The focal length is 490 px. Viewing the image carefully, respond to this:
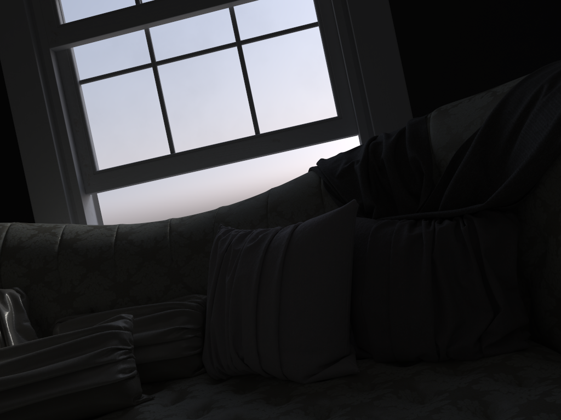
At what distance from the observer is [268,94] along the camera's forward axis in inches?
91.6

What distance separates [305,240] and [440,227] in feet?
1.17

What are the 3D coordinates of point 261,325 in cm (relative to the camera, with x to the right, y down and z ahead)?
(-5, 28, 129)

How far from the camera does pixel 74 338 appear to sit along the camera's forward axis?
139 centimetres

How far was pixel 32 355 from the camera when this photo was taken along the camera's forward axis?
1313 millimetres

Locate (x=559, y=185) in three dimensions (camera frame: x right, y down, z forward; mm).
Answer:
(642, -79, 1119)

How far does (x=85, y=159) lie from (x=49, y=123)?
231 mm

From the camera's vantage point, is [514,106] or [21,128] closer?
[514,106]

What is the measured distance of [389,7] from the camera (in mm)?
2158

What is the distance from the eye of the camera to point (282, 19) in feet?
7.58

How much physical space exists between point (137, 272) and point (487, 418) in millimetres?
1222

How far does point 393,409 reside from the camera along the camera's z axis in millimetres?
974

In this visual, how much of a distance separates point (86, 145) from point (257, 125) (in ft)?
2.80

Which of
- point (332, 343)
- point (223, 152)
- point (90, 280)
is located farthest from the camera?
point (223, 152)

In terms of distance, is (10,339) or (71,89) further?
(71,89)

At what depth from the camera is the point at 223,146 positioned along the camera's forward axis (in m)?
2.33

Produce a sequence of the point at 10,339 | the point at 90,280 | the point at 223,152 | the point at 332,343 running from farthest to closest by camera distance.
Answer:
1. the point at 223,152
2. the point at 90,280
3. the point at 10,339
4. the point at 332,343

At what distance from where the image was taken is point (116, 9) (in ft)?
7.65

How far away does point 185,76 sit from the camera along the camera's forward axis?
93.1 inches

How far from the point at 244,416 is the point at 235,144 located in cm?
147

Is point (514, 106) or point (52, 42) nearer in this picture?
point (514, 106)

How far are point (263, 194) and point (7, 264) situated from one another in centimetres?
96

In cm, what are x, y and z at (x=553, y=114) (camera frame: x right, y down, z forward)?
(63, -24, 112)
